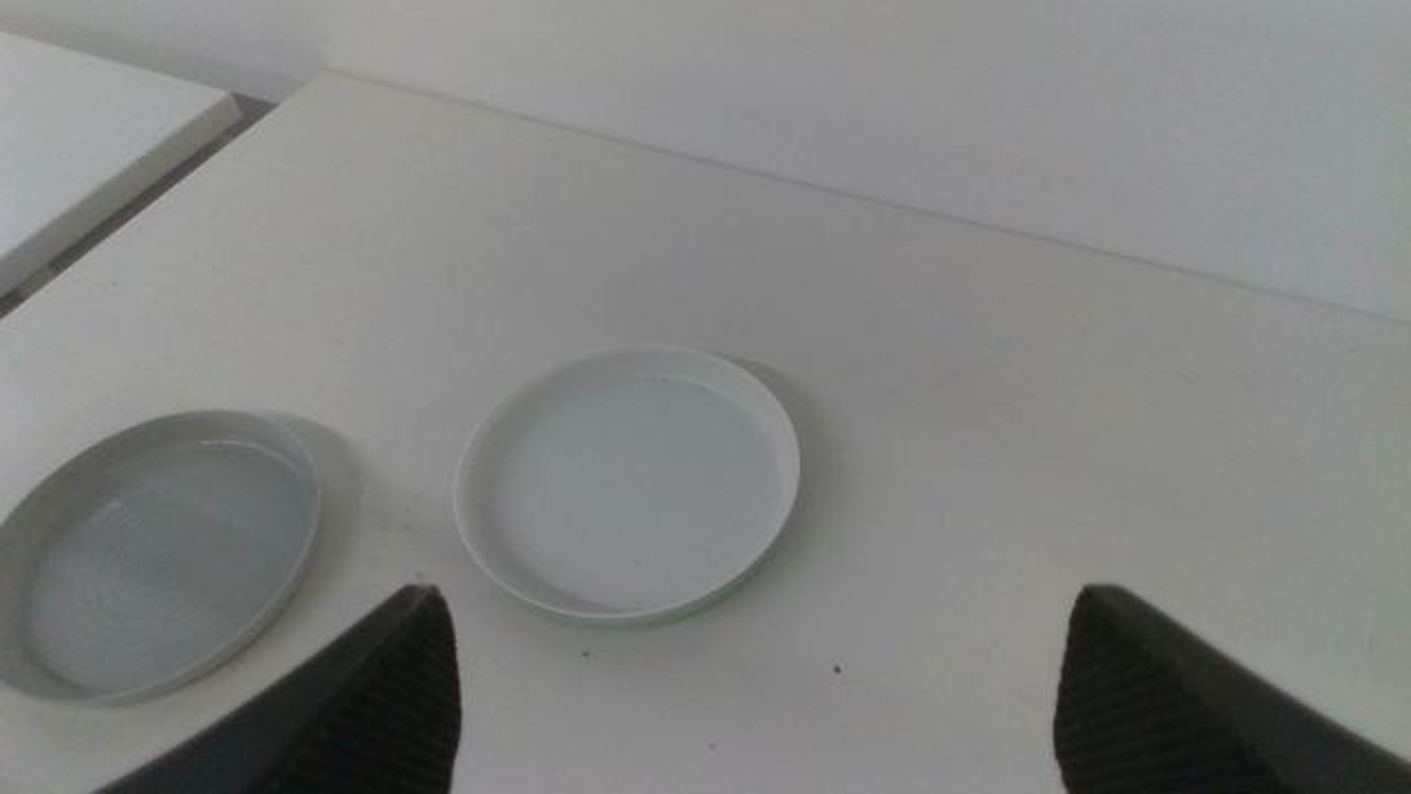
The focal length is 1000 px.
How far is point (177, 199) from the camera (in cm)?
75.3
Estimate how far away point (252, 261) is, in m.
0.70
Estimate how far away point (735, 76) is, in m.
0.69
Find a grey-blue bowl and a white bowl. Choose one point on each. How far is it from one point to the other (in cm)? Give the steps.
Grey-blue bowl: pixel (153, 550), depth: about 55.0 cm
White bowl: pixel (629, 479), depth: about 55.7 cm
Gap in the image plane: about 26.3 cm
Depth gap = 55.7 - 55.0 = 0.7 cm
Straight-line distance = sqrt(gap in the image plane^2 + depth gap^2) = sqrt(26.3^2 + 0.7^2) = 26.3 cm
